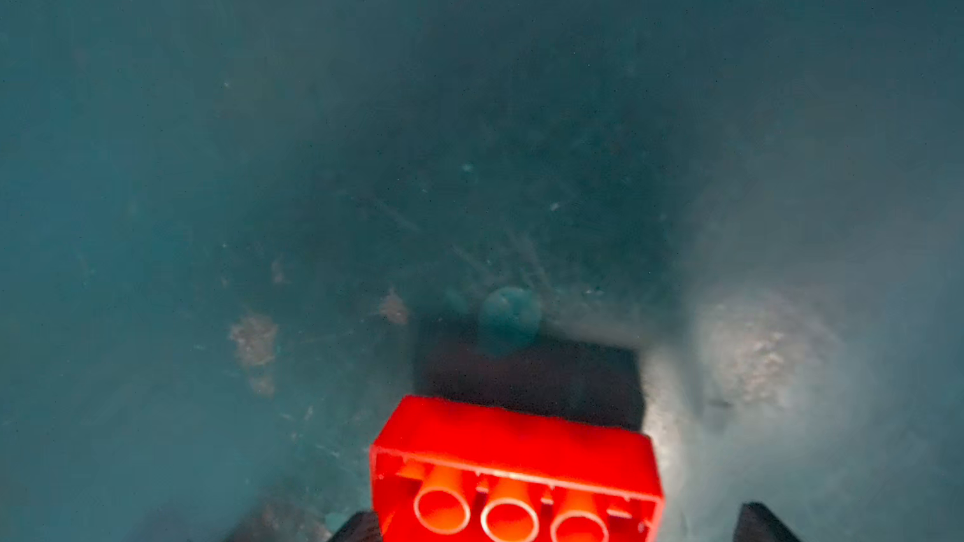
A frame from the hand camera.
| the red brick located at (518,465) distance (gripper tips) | 0.7 inches |
